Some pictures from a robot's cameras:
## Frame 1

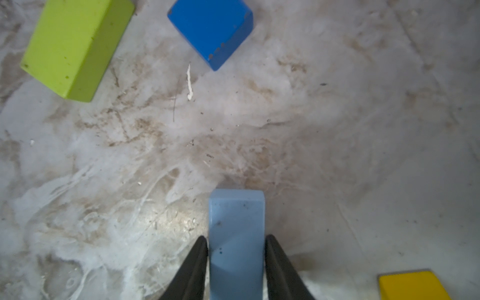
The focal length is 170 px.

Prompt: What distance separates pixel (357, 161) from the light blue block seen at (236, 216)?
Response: 7.1 cm

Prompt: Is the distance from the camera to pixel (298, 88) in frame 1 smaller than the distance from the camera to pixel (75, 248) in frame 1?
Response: Yes

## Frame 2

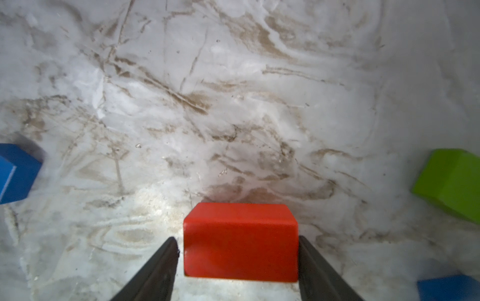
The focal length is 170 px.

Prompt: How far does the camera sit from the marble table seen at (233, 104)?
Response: 11.7 cm

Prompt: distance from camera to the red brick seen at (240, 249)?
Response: 8.6 cm

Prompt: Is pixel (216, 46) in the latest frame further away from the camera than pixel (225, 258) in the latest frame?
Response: Yes

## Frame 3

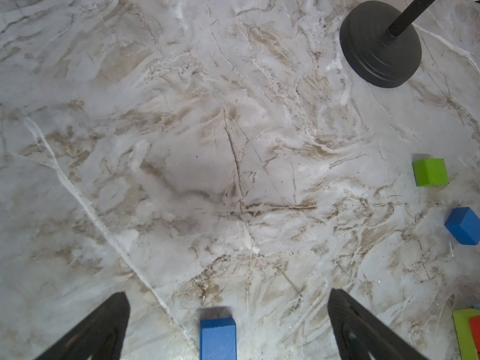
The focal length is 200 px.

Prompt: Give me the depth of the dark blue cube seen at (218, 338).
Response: 16.0 cm

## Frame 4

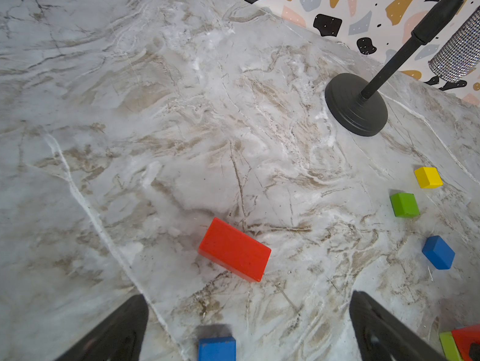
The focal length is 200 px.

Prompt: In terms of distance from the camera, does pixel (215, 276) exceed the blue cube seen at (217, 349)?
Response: Yes

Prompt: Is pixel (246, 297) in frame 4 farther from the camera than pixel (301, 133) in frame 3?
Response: No

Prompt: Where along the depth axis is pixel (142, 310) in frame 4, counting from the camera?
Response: 9.1 cm

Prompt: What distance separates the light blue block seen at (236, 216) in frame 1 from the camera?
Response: 8.4 cm

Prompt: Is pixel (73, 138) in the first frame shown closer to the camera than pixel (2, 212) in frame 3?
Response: Yes

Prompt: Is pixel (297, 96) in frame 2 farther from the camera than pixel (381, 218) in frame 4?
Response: No

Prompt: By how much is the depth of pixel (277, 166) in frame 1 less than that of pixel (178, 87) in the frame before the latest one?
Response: 11.9 cm

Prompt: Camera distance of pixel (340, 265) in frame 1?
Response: 9.8 cm

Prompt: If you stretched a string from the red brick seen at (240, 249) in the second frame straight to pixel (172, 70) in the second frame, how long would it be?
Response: 11.6 cm

